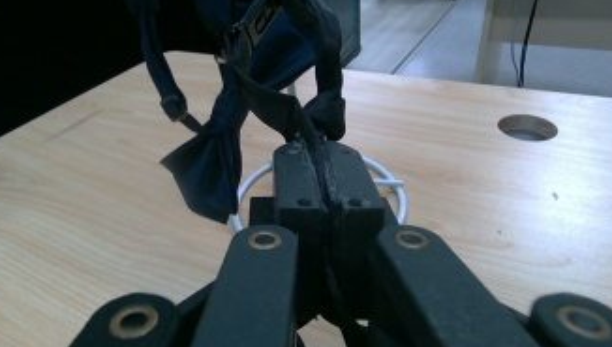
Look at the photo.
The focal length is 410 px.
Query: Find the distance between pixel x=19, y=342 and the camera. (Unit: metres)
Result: 0.248 m.
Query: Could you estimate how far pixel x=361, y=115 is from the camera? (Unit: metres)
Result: 0.436 m.
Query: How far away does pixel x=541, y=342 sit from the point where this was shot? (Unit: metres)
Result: 0.058 m.
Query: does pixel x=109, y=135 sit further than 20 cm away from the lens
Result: Yes.
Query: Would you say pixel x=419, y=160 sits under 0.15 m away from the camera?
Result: No.
